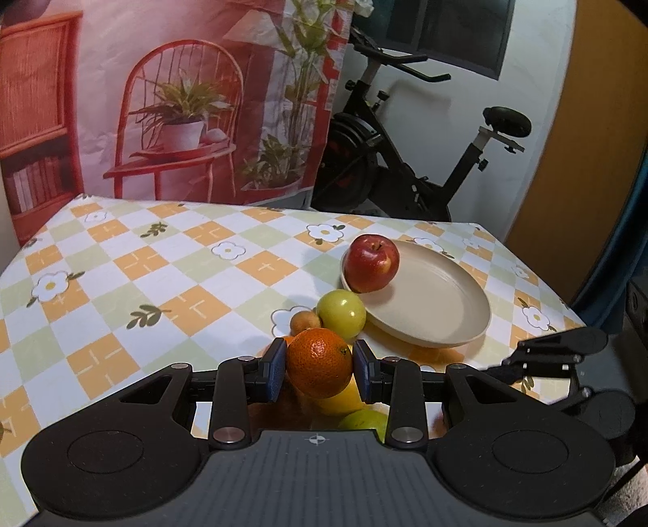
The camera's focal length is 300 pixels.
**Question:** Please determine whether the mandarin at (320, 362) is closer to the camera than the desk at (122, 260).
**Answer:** Yes

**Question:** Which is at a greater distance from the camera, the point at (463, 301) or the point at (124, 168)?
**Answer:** The point at (124, 168) lies farther out.

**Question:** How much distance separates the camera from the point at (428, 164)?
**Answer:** Roughly 1387 mm.

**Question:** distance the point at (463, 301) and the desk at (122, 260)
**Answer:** Straight line: 436 mm.

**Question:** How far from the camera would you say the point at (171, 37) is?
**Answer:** The camera is 521 mm from the point at (171, 37).

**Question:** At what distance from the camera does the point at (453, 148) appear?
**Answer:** Roughly 1274 mm from the viewpoint.

